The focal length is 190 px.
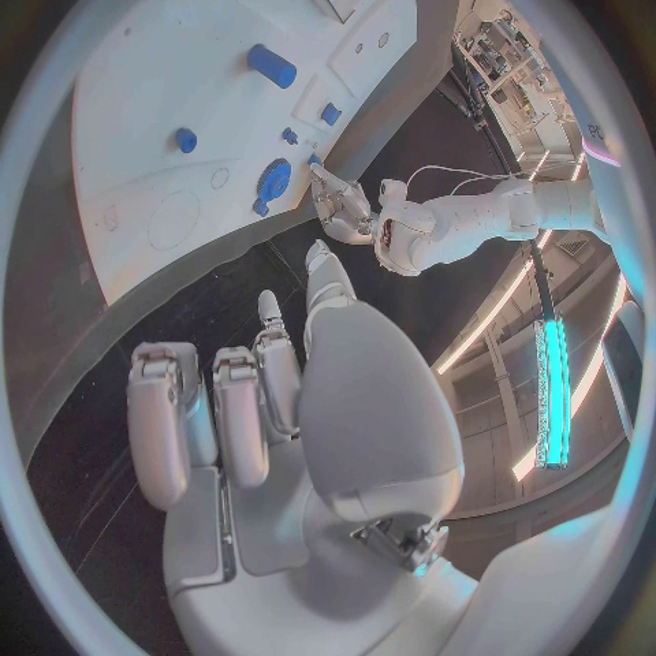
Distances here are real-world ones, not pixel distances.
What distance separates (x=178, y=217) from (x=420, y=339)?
4.278 ft

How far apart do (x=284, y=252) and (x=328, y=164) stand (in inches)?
27.10

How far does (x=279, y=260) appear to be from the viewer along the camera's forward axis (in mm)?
1011

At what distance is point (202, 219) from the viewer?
0.182 metres

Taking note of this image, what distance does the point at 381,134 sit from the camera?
17.10 inches

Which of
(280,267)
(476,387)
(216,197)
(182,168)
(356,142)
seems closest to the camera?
(182,168)

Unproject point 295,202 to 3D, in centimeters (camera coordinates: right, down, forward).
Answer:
(-6.0, -23.2, 38.5)

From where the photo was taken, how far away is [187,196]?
13.8 centimetres

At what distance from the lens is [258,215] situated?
0.960 ft

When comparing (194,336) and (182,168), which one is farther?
(194,336)

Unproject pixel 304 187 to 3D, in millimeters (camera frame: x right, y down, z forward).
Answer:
(-39, -246, 357)

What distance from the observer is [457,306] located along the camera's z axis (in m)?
1.014

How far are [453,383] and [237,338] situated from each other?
8.778 ft

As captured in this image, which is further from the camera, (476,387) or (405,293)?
(476,387)

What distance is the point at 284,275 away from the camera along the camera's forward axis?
3.362ft

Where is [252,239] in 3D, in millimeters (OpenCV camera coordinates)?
(-144, -147, 348)

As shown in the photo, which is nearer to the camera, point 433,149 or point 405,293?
point 433,149

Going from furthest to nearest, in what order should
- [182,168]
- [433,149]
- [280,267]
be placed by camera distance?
1. [280,267]
2. [433,149]
3. [182,168]

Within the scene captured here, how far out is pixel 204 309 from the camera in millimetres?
669

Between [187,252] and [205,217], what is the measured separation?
4.4 centimetres

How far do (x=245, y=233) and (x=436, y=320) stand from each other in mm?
1185

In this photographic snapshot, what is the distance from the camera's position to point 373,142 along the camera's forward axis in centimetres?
44.4

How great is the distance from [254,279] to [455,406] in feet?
8.945
